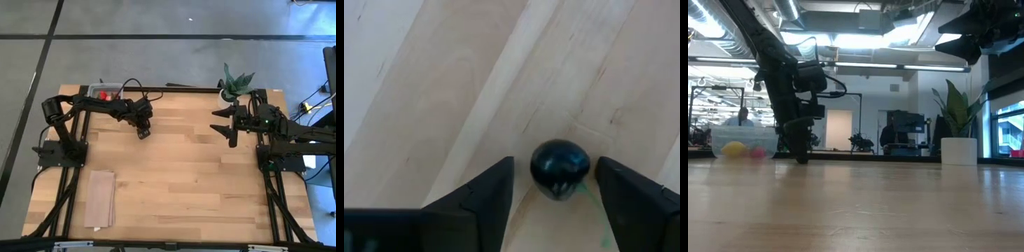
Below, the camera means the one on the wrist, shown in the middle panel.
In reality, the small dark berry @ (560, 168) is 0.024 meters wide.
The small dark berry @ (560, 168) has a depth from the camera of 0.093 meters.
